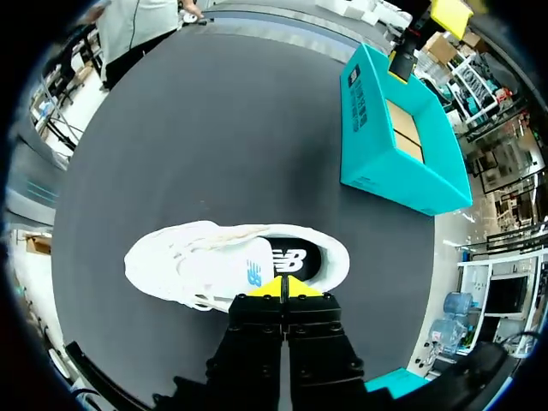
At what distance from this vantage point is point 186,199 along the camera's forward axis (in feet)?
0.806

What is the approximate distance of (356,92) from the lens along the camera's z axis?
29.1 cm

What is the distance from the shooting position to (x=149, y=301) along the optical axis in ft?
0.643

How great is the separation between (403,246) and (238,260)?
34.3 centimetres

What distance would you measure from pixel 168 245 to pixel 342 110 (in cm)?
42.1

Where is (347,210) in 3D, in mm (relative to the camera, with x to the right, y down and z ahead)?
(108, -1, 305)

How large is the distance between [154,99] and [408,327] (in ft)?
2.606

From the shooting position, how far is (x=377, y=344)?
10.41 inches

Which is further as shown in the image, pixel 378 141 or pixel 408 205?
pixel 408 205

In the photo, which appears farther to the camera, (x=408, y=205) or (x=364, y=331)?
(x=408, y=205)

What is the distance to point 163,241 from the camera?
161mm

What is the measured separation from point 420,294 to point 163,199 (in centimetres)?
57.5

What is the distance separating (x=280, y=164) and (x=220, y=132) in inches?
4.85

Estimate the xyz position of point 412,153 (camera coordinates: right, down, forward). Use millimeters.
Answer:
(348, -158, 389)

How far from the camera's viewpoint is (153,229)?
223mm

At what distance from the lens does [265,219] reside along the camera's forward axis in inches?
10.56

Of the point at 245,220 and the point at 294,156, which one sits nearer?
the point at 245,220

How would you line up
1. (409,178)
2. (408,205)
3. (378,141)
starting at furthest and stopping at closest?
(408,205)
(409,178)
(378,141)

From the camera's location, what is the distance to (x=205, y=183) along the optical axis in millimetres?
258

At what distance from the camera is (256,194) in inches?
10.75

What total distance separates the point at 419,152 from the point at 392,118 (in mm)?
126

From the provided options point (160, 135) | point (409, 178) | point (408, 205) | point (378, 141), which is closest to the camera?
point (378, 141)

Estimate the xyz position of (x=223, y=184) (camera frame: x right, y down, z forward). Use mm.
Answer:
(-97, -41, 264)
